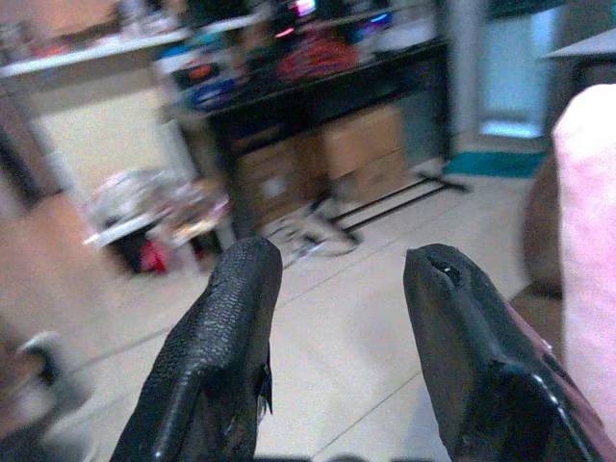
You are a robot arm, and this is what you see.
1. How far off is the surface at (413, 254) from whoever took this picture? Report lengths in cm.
The surface at (413, 254) sits 10.1 cm from the camera.
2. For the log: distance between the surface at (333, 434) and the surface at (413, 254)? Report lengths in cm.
Taking depth into account, the surface at (333, 434) and the surface at (413, 254) are 104.9 cm apart.
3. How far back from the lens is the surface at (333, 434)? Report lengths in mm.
The distance between the lens and the surface at (333, 434) is 1011 mm.
